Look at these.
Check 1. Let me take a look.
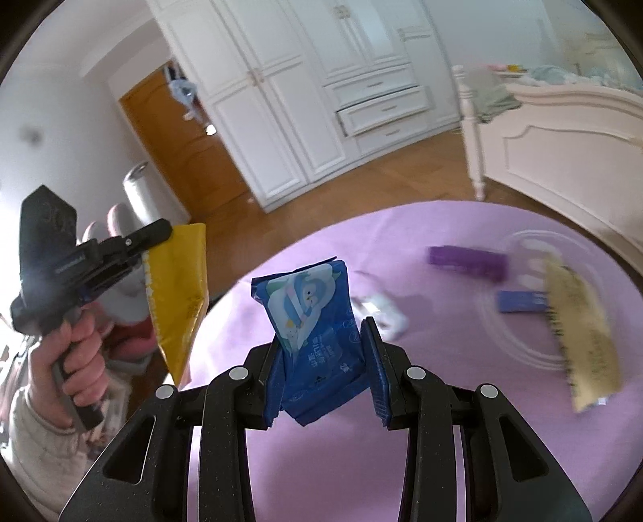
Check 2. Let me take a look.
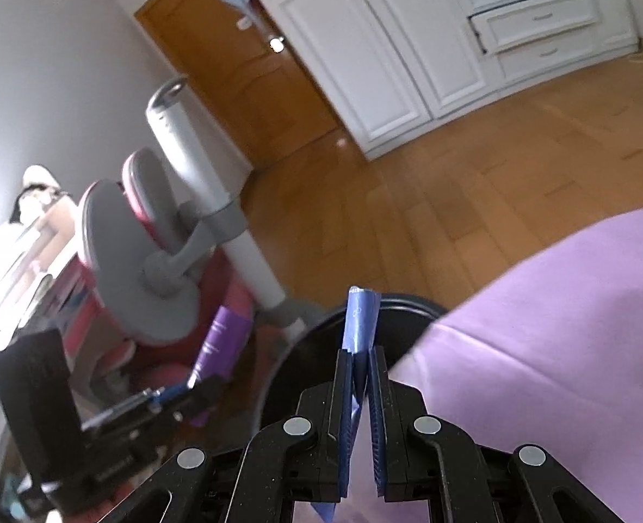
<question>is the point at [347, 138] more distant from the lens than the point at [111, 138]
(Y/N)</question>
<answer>Y</answer>
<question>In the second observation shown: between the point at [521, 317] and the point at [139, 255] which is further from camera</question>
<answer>the point at [139, 255]</answer>
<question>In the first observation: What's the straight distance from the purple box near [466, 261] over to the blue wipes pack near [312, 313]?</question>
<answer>0.170 m</answer>
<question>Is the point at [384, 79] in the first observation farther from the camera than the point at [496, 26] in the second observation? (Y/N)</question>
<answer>Y</answer>
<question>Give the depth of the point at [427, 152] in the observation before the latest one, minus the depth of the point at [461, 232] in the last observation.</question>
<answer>0.722 m</answer>
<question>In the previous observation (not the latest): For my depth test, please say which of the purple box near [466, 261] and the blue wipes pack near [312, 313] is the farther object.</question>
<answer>the purple box</answer>
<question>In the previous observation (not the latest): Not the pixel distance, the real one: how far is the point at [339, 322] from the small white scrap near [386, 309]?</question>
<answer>0.105 m</answer>
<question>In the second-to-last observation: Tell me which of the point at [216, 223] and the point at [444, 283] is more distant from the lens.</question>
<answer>the point at [216, 223]</answer>
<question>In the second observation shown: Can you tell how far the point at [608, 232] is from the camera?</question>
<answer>0.166 m</answer>
